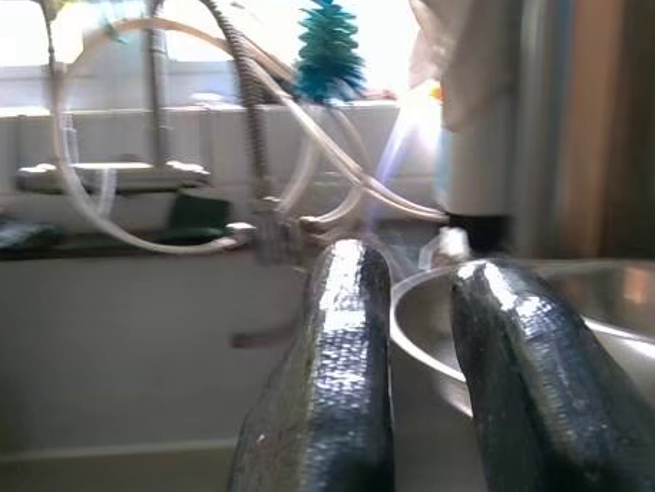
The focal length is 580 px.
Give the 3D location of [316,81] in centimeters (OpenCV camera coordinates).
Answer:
(-0.8, -12.8, 45.1)

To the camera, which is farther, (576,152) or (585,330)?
(576,152)

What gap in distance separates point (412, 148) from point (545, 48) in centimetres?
21.4

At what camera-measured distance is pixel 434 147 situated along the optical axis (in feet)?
1.96

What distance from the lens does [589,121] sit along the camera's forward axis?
0.38 m

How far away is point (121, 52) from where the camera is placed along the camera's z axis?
0.59 metres

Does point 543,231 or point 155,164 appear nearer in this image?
point 543,231

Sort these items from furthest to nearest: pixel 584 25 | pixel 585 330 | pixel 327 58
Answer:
pixel 327 58, pixel 584 25, pixel 585 330

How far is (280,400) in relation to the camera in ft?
0.20

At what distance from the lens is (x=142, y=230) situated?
60.5 cm

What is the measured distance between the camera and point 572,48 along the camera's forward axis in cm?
38.4

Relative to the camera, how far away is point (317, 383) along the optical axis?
62 millimetres

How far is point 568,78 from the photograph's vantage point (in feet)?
1.27

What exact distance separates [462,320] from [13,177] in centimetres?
61.7

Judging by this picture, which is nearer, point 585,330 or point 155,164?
point 585,330

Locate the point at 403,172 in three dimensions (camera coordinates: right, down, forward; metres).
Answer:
(0.080, -0.076, 0.599)

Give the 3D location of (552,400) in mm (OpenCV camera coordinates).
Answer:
(24, 17, 60)

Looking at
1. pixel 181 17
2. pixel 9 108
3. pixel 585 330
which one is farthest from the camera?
pixel 9 108

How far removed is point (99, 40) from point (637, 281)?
0.49m

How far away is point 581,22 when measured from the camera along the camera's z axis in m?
0.38

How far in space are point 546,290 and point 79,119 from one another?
597mm

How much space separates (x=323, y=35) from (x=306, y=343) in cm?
42.3

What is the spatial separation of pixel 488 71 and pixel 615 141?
126 millimetres
